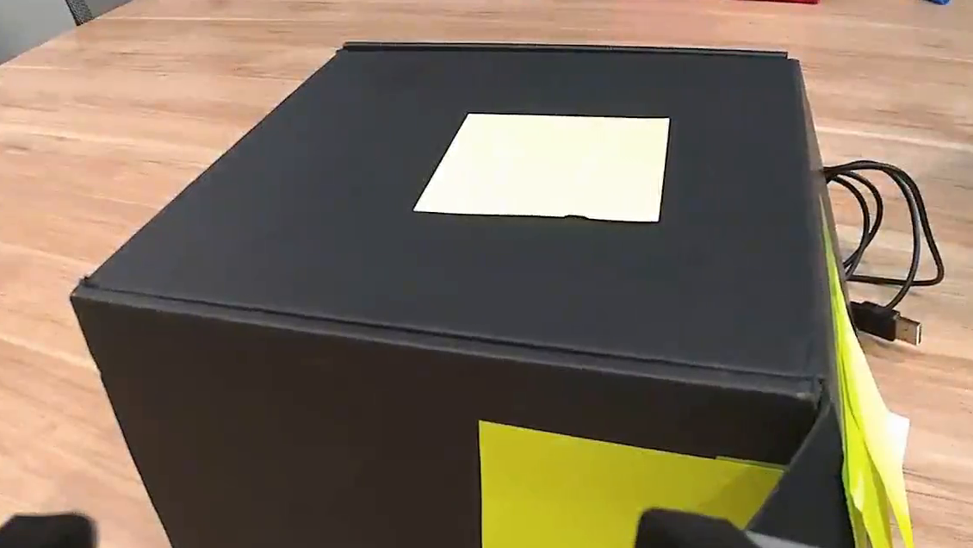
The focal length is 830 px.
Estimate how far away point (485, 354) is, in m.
0.21
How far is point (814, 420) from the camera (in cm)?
18.2
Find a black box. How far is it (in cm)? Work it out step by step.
Location: (325, 358)
Edge pixels: (101, 374), (835, 388)
Size in the image = √((835 − 101)² + (388 − 374)²) = 734 px
Real size ≈ 20.7 cm
Depth = focal length × real size ÷ size in the image = 830 × 20.7 ÷ 734 = 23.4 cm
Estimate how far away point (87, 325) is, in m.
0.26
